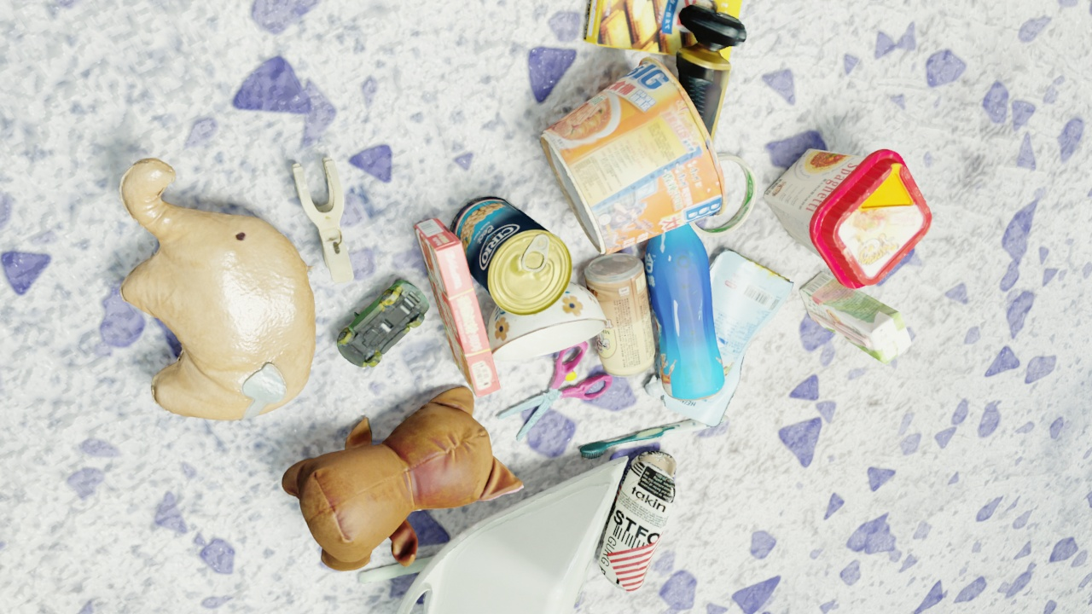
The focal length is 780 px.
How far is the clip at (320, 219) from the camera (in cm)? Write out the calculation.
Endpoints: (322, 160), (353, 278)
Real span: about 10.1 cm
Span in the image = sqrt((353 - 322)^2 + (278 - 160)^2) = 122 px
Distance from the camera = focal length * real span / span in the image = 780 * 10.1 / 122 = 64.6 cm
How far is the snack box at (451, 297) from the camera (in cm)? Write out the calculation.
Endpoints: (433, 218), (486, 394)
Real span: about 16.7 cm
Span in the image = sqrt((486 - 433)^2 + (394 - 218)^2) = 184 px
Distance from the camera = focal length * real span / span in the image = 780 * 16.7 / 184 = 70.8 cm
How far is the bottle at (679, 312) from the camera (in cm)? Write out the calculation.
Endpoints: (673, 229), (695, 399)
Real span: about 17.4 cm
Span in the image = sqrt((695 - 673)^2 + (399 - 229)^2) = 171 px
Distance from the camera = focal length * real span / span in the image = 780 * 17.4 / 171 = 79.4 cm
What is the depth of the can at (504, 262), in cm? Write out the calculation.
Endpoints: (462, 207), (556, 301)
Real span: about 11.6 cm
Span in the image = sqrt((556 - 462)^2 + (301 - 207)^2) = 133 px
Distance from the camera = focal length * real span / span in the image = 780 * 11.6 / 133 = 68.0 cm
